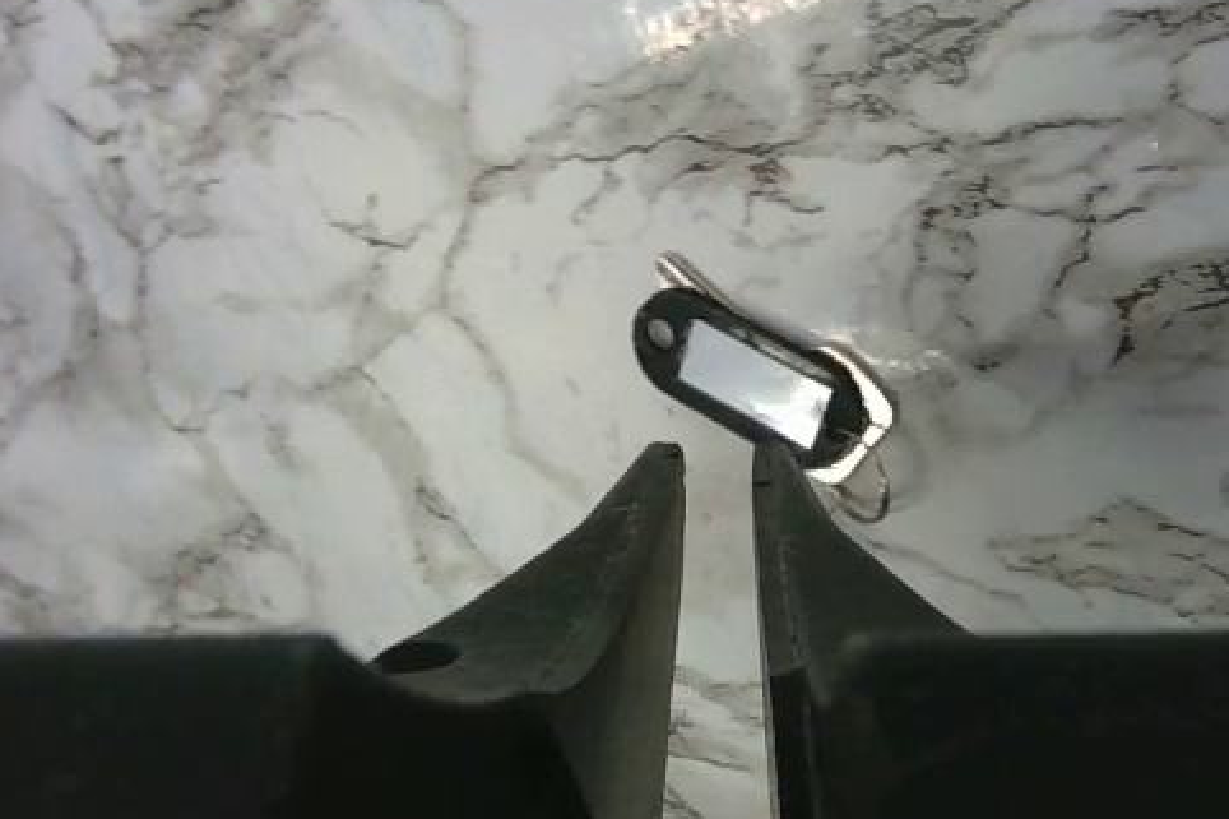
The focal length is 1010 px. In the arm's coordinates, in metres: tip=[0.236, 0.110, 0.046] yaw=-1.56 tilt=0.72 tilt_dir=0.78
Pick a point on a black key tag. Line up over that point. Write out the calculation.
Black key tag: at (745, 386)
Going straight down, the gripper lands at: (827, 379)
Offset right in the picture: about -0.017 m
Offset up in the picture: about -0.005 m
Picture right, in the arm's axes = (cos(yaw), sin(yaw)) = (cos(-1.56), sin(-1.56)) = (0.011, -1.000)
Picture up, in the arm's axes = (-sin(yaw), cos(yaw)) = (1.000, 0.011)
Move = offset right * picture right + offset up * picture up = -0.017 * (0.011, -1.000) + (-0.005) * (1.000, 0.011) = (-0.005, 0.017) m
New position = tip + move = (0.236, 0.110) + (-0.005, 0.017) = (0.231, 0.127) m
Distance to move = sqrt((-0.005)^2 + 0.017^2) = 0.018 m
Lined up before the move (within 0.02 m)? 0.018 < 0.02, so yes
